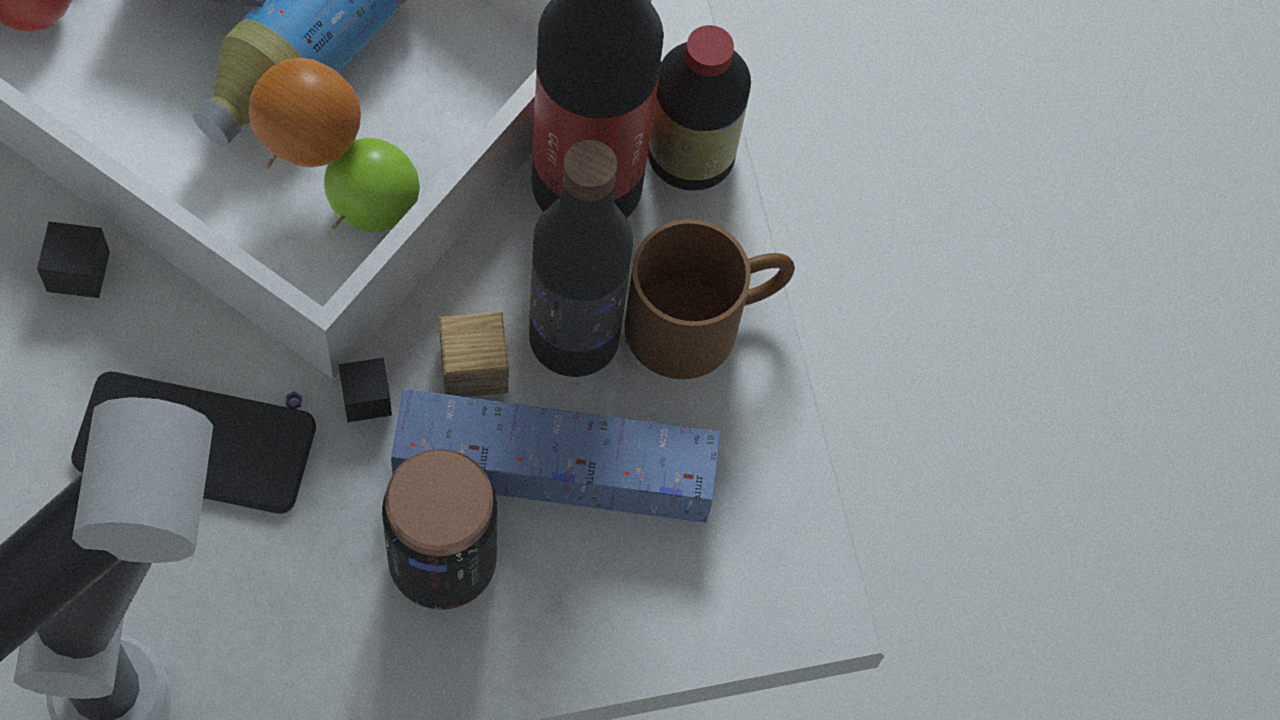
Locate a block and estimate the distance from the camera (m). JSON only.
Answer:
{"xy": [474, 354], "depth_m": 1.351}

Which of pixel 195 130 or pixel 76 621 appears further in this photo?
pixel 195 130

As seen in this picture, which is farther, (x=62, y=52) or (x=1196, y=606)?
(x=1196, y=606)

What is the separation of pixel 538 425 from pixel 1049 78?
127.1 cm

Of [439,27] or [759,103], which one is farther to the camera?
[759,103]

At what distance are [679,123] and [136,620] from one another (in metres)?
0.46

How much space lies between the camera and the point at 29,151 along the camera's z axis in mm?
1413

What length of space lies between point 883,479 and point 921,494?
4.2 centimetres

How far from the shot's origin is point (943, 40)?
244.1 centimetres

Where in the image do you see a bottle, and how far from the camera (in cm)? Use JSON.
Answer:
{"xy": [580, 267], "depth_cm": 125.8}

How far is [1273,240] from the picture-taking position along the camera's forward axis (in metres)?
2.36

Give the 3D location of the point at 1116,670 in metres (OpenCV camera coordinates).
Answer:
(0.480, 0.313, 2.148)

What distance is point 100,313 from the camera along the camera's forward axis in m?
1.39

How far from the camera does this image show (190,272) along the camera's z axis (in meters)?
1.40

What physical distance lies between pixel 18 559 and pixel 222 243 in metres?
0.42

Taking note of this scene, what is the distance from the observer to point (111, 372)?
1364 millimetres

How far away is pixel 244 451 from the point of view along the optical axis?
1.35 m

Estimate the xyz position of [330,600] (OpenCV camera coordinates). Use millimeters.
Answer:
(-192, 149, 1321)

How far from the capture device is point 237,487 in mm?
1338
